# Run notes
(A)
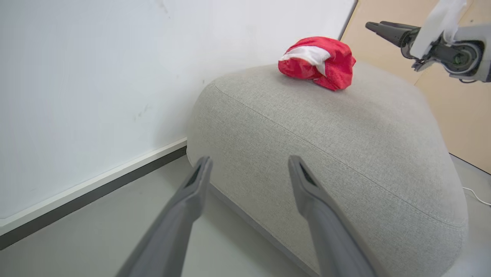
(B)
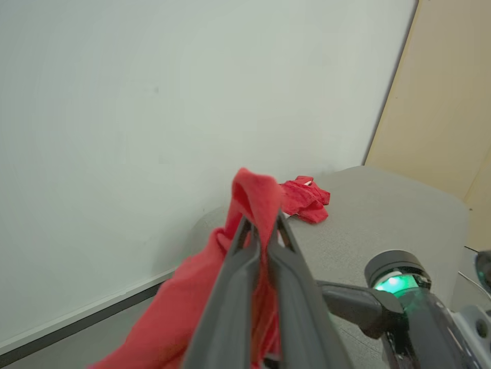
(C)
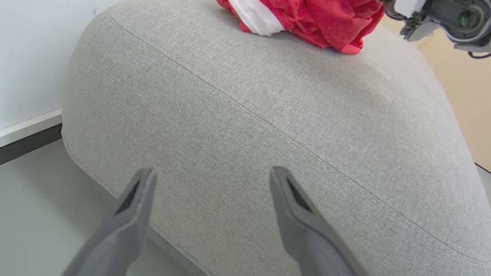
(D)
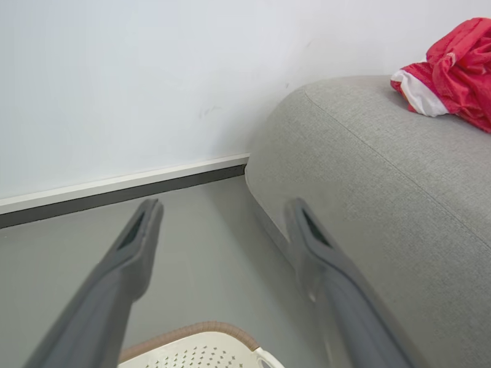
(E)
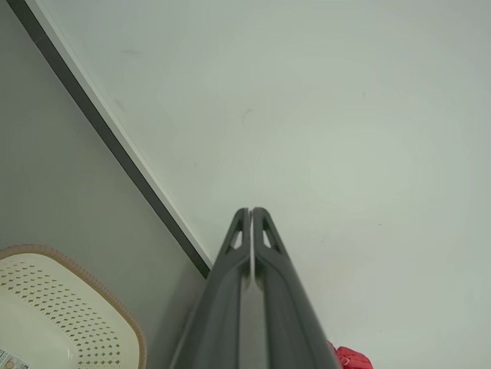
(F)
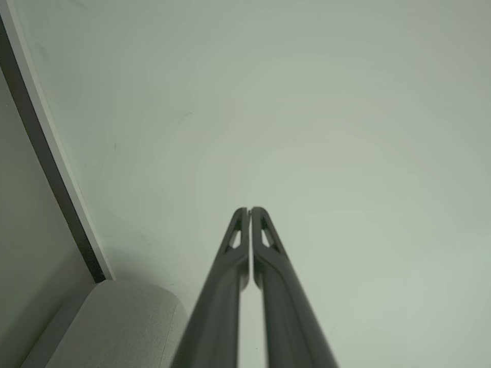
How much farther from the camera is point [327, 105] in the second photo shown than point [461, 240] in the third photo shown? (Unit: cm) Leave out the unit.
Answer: 78.3
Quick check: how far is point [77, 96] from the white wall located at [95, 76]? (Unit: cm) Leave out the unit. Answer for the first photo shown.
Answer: 4.9
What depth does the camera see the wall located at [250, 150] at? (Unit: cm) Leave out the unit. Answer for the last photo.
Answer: 59.0
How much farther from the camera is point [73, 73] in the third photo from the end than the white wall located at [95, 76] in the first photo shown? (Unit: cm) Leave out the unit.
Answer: 8.3
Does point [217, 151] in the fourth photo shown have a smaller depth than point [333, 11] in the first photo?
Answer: Yep.
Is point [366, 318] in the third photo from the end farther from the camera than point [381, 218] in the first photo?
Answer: Nope.
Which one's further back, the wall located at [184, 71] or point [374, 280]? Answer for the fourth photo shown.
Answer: wall located at [184, 71]
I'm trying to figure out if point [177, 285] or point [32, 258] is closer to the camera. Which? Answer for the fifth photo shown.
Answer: point [32, 258]
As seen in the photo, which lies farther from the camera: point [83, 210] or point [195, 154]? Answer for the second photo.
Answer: point [195, 154]
